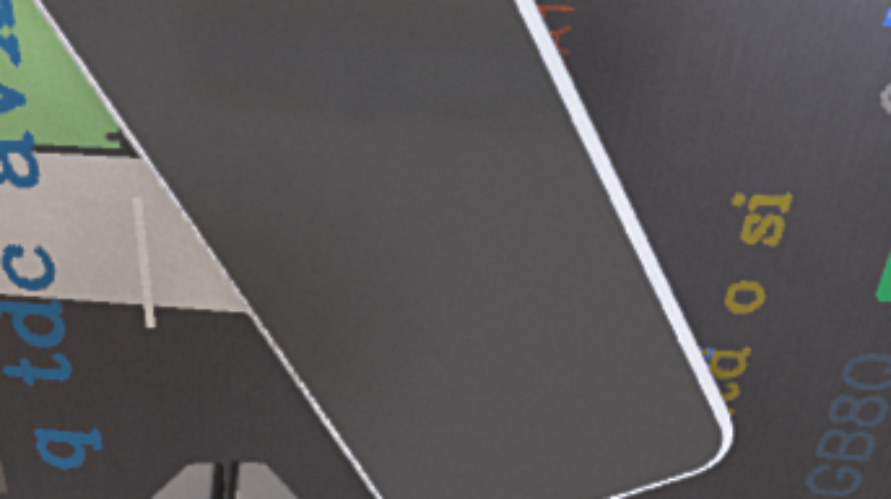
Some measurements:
To bring the tool in line with the phone, nudge it right.
Distance from the fingertips to the surface at (637,1): 10 centimetres.
In the pointing direction, the distance still to close between the jaws and the phone is 7 centimetres.
